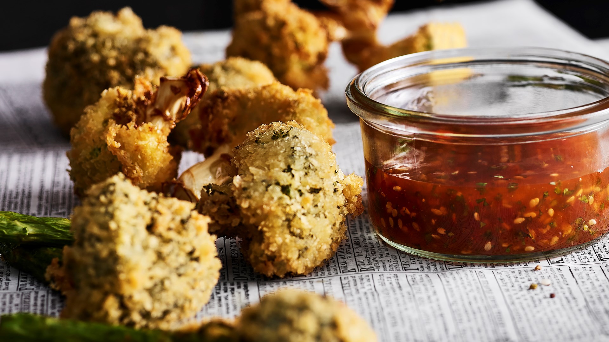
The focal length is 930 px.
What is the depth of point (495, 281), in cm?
26.9
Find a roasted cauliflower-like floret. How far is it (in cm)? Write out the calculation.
Location: (256, 112)
Edge pixels: (201, 121), (323, 105)
Size in the image = √((323 − 201)² + (121 − 105)²) = 123 px
Actual size ≈ 4.3 cm
Depth = focal length × actual size ÷ size in the image = 930 × 4.3 ÷ 123 = 32.5 cm
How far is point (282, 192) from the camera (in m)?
0.263
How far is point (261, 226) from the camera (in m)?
0.262
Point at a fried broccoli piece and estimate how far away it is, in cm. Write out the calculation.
Location: (137, 258)
Edge pixels: (66, 246), (218, 277)
Size in the image = √((218 − 66)² + (277 − 246)²) = 155 px
Actual size ≈ 4.0 cm
Depth = focal length × actual size ÷ size in the image = 930 × 4.0 ÷ 155 = 24.0 cm
